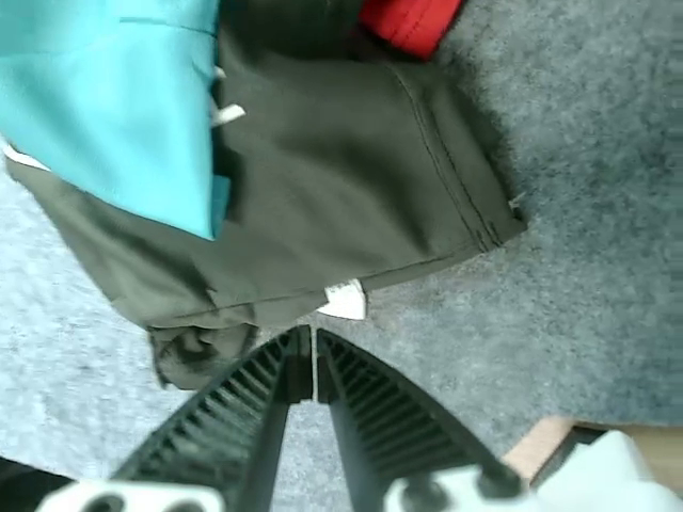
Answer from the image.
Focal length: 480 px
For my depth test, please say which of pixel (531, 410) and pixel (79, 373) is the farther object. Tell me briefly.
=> Out of pixel (531, 410) and pixel (79, 373), the one further from the camera is pixel (79, 373).
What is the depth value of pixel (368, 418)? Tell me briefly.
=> Looking through the camera, pixel (368, 418) is about 95 mm away.
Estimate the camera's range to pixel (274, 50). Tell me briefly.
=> The distance between the lens and pixel (274, 50) is 163 mm.
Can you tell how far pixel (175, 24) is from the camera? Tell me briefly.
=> The distance from the camera to pixel (175, 24) is 146 mm.
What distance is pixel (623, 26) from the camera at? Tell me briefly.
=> The depth of pixel (623, 26) is 187 mm.
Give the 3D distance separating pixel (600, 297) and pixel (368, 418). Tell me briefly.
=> The segment joining pixel (600, 297) and pixel (368, 418) has a length of 141 mm.
